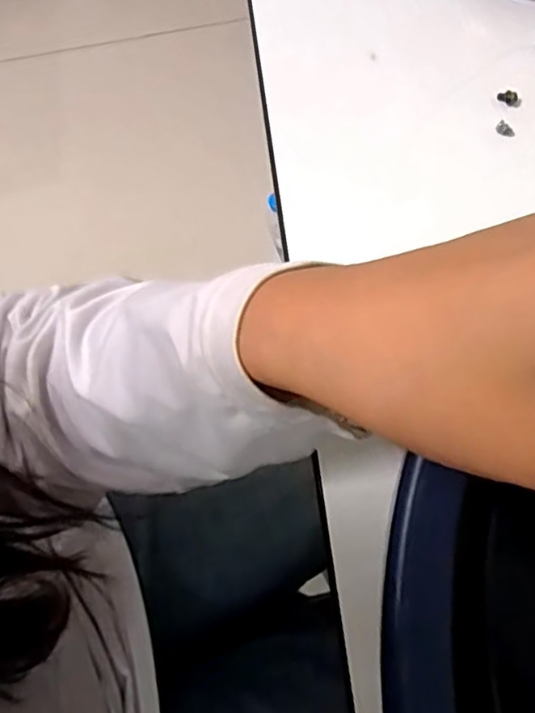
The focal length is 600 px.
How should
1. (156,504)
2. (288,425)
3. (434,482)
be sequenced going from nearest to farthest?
(434,482) < (288,425) < (156,504)

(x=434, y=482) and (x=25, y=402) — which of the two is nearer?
(x=434, y=482)

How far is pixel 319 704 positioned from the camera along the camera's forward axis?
43.7cm

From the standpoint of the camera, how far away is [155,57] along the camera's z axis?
50.60 inches

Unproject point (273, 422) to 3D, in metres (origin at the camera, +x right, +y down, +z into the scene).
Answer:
(0.003, 0.019, 0.198)

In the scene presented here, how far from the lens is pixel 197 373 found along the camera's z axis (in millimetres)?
189

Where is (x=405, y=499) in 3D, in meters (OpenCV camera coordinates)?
(0.037, 0.036, 0.166)

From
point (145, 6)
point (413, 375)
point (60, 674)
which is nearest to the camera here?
point (413, 375)

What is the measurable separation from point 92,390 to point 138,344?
0.119ft

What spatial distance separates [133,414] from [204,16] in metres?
1.23

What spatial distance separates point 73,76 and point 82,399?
1300 millimetres

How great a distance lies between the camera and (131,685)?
0.43 meters

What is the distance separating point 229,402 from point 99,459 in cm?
10.4

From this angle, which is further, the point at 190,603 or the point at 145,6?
the point at 145,6

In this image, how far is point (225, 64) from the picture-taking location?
4.279 feet

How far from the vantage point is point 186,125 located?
1.46 metres

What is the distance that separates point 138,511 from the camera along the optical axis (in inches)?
17.64

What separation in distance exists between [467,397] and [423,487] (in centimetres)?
4.6

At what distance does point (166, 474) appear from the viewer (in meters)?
0.27

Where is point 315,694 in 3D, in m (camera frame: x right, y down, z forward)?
(0.036, 0.211, 0.441)

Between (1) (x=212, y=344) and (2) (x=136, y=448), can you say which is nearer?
(1) (x=212, y=344)

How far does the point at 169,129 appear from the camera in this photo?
1478mm

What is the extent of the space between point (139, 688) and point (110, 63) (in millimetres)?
1229
